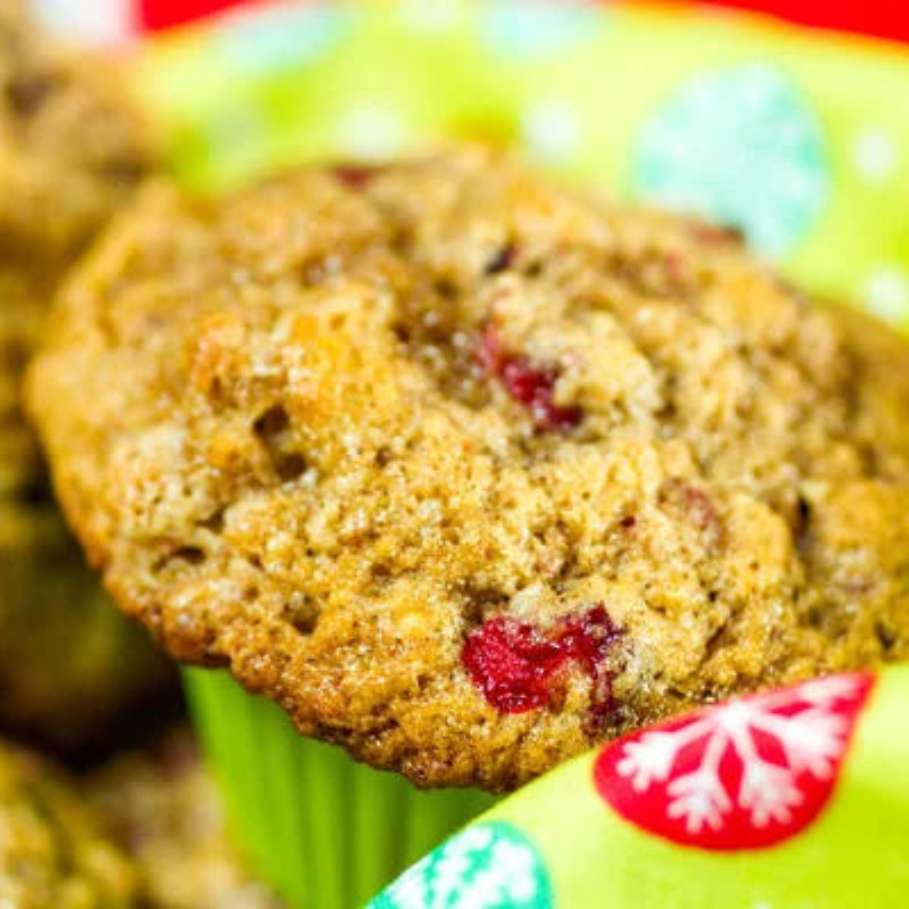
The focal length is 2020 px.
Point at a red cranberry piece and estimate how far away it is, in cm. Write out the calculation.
Location: (541, 660)
Endpoints: (462, 664), (610, 655)
Size in pixels = √((610 − 462)² + (664 − 655)²) = 148 px
Actual size ≈ 1.2 cm
Distance = focal length × actual size ÷ size in pixels = 2020 × 1.2 ÷ 148 = 16.4 cm
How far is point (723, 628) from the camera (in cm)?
16.8
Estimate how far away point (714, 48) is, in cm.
24.3
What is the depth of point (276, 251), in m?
0.190
